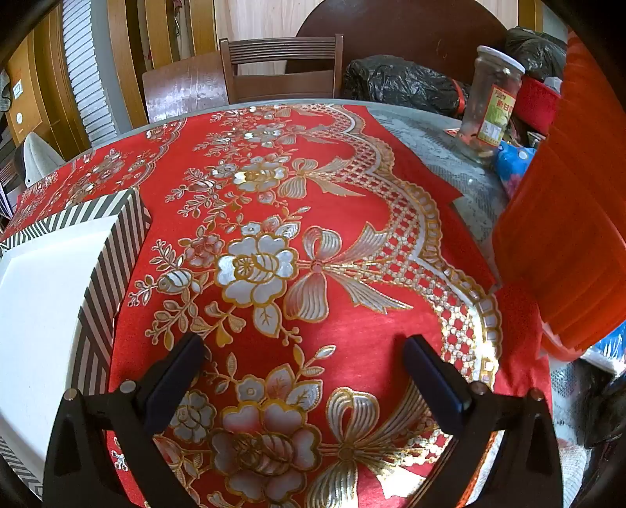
Pixel (351, 253) or pixel (294, 180): which one is farther away from the camera?
=> That would be pixel (294, 180).
From the camera, how far is pixel (153, 178)? A rough figure will do.
=> I'd estimate 8 inches.
Depth reading at pixel (116, 178)? A rough figure will do.
=> About 9 inches.
